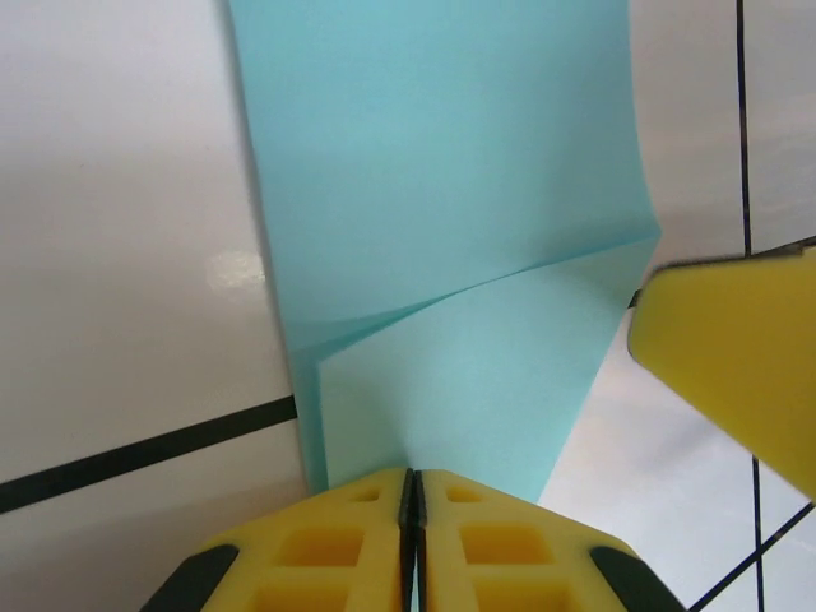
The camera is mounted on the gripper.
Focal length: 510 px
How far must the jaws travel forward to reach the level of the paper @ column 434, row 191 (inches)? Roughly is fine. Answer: 1 in
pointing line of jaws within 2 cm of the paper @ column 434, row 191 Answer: no
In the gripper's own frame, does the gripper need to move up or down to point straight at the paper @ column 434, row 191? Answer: up
